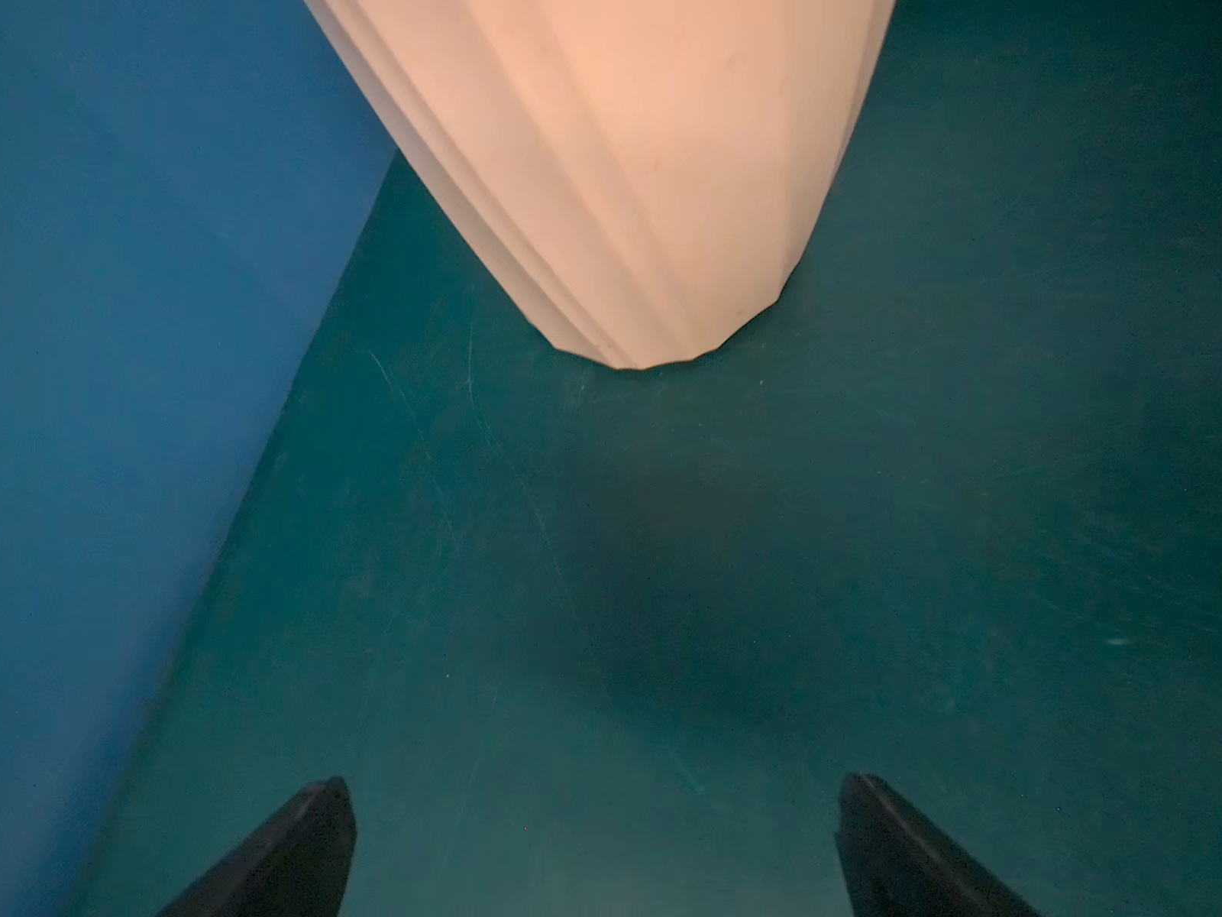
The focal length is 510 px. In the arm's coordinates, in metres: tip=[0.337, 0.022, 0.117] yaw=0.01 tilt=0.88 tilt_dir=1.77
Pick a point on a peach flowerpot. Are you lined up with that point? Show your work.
Peach flowerpot: pixel (629, 160)
Spot straight below the gripper: (656, 739)
Gap right in the picture ~ 0.012 m (measured parallel to the ground, though from here the point appears left of the landing spot)
Gap up in the picture ~ 0.120 m
Picture right, in the arm's axes = (cos(yaw), sin(yaw)) = (cos(0.01), sin(0.01)) = (1.000, 0.010)
Picture up, in the arm's axes = (-sin(yaw), cos(yaw)) = (-0.010, 1.000)
Move = gap right * picture right + gap up * picture up = 0.012 * (1.000, 0.010) + 0.120 * (-0.010, 1.000) = (0.011, 0.120) m
Target = tip + move = (0.337, 0.022) + (0.011, 0.120) = (0.348, 0.142) m
Length of the move = sqrt(0.011**2 + 0.120**2) = 0.121 m
Lined up (within 0.02 m)? 0.121 >= 0.02, so no
